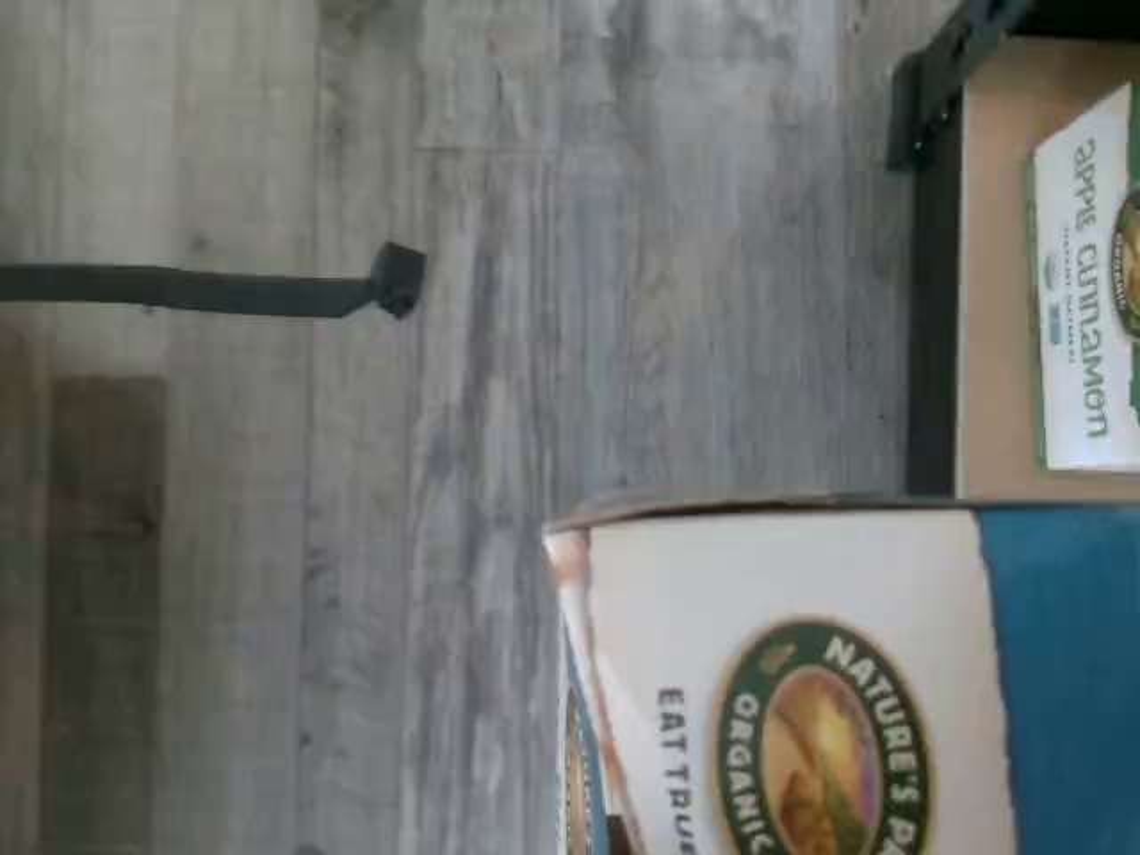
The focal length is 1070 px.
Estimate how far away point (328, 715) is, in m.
0.50
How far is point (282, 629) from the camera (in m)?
0.50
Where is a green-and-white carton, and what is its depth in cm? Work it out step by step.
Location: (1087, 170)
Edges: (1083, 116), (1083, 469)
Span in pixels = 469 - 116 = 353 px
Real span: about 12.3 cm
Depth = focal length * real span / span in pixels = 1070 * 12.3 / 353 = 37.3 cm
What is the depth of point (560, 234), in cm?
51.0
